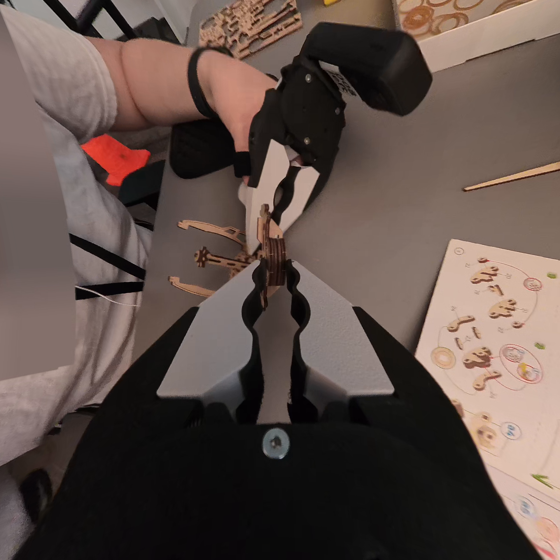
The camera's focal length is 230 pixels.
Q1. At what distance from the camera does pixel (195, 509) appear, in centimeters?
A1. 4.1 cm.

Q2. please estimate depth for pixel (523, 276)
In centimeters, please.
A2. Roughly 17.4 cm from the viewpoint.

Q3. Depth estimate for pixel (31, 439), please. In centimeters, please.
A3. I'd estimate 22.6 cm.

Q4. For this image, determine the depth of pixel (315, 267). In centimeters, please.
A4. Approximately 23.6 cm.

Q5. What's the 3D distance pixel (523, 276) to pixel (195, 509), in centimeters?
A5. That's roughly 24.0 cm.

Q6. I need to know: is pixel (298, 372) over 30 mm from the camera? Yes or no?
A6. Yes

